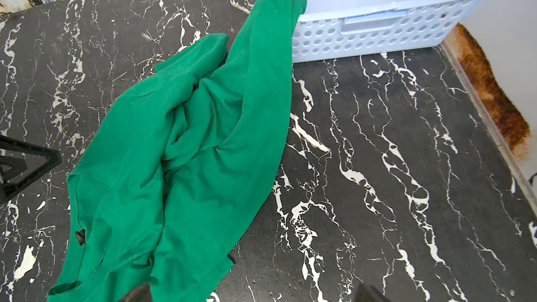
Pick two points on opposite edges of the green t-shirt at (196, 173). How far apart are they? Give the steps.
True size ≈ 26.0 cm
Endpoints: (100, 125), (260, 206)
Apparent size = √((260 − 100)² + (206 − 125)²) = 179 px
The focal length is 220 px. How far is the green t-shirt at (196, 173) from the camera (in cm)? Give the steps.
Distance = focal length × true size ÷ apparent size = 220 × 26.0 ÷ 179 = 32.0 cm
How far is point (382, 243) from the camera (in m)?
0.255
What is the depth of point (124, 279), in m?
0.262
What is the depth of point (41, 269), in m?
0.299
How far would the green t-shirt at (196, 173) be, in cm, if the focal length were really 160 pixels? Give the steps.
Distance = focal length × true size ÷ apparent size = 160 × 26.0 ÷ 179 = 23.2 cm
